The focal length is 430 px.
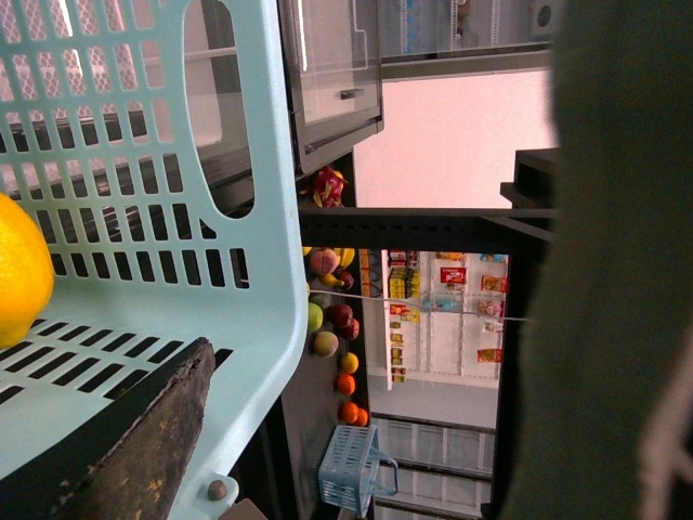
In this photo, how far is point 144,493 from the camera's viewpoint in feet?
0.25

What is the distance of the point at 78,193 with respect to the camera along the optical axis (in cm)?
28.0

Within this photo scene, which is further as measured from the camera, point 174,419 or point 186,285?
point 186,285

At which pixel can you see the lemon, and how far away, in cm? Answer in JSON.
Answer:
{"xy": [16, 270], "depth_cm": 21.4}

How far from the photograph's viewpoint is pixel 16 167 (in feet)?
0.85

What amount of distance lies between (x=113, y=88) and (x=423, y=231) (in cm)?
47.8

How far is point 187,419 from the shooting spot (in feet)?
0.29

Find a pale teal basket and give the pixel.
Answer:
[218,164]

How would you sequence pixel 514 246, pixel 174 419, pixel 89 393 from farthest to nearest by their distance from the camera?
pixel 514 246 > pixel 89 393 > pixel 174 419

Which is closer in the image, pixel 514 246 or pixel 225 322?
pixel 225 322

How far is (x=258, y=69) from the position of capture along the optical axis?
20.5 cm

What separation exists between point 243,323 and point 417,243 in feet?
1.43

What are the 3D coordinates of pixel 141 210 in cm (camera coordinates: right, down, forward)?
(-12.4, -3.3, 26.0)

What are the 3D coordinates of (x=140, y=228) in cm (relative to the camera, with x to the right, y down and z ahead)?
(-14.2, -2.6, 29.7)

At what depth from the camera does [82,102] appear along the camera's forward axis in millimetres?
234

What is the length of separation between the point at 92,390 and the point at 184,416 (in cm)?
16.0

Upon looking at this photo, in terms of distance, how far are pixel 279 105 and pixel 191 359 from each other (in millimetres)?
162

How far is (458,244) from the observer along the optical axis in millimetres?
639

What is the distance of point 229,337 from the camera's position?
0.822ft
